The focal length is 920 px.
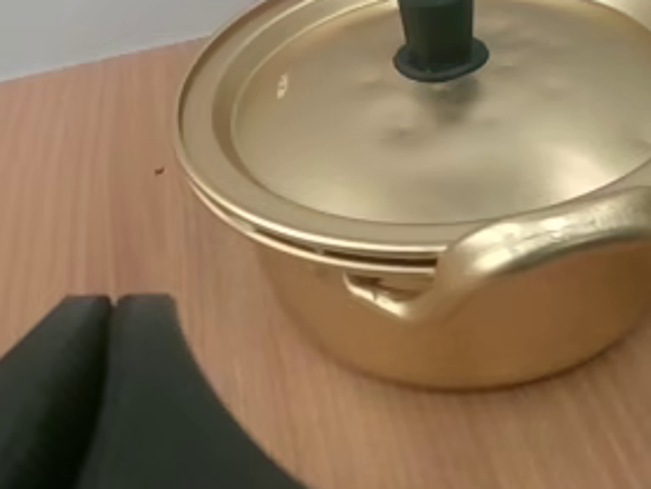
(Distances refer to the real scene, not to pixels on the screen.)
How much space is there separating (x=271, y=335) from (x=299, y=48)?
0.322 feet

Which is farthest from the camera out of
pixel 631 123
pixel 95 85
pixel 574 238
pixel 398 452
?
pixel 95 85

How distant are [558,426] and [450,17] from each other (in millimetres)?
119

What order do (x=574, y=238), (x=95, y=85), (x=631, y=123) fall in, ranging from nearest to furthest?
1. (x=574, y=238)
2. (x=631, y=123)
3. (x=95, y=85)

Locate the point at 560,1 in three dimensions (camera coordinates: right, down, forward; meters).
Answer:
(0.078, -0.082, 0.308)

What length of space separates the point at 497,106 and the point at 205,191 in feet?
0.278

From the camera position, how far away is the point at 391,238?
226mm

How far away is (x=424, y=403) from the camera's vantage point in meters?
0.284

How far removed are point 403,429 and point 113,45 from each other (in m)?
0.293

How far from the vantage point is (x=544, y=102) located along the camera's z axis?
259mm

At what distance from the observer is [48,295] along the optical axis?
0.345m

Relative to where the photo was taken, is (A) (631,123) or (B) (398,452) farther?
(B) (398,452)

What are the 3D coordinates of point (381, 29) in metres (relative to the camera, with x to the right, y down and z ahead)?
(0.019, -0.073, 0.306)

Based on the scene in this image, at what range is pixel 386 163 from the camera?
0.253m

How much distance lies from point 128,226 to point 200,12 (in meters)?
0.157

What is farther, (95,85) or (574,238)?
(95,85)

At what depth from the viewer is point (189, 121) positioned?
0.933 feet

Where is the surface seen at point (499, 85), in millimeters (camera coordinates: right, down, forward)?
(49, -46, 266)

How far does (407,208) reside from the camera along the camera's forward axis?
24.1 centimetres

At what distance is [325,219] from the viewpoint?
0.238 metres

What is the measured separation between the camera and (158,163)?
40.4 cm

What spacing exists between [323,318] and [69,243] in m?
0.142

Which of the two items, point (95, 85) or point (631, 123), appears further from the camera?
point (95, 85)
